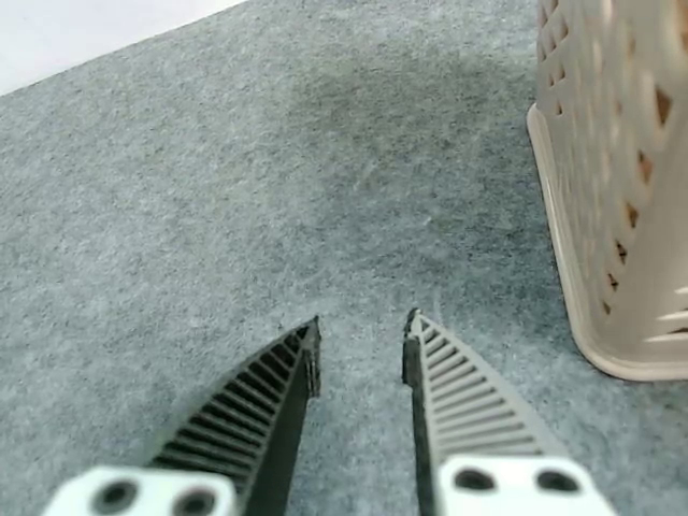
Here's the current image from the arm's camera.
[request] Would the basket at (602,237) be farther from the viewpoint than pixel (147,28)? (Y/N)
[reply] N
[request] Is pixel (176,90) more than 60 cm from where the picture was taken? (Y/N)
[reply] N
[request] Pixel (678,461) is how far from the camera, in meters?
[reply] 0.141
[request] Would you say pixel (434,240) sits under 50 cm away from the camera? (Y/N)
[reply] Y
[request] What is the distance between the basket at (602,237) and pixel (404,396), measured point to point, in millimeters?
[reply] 85
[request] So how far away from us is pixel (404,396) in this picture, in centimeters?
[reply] 17.6
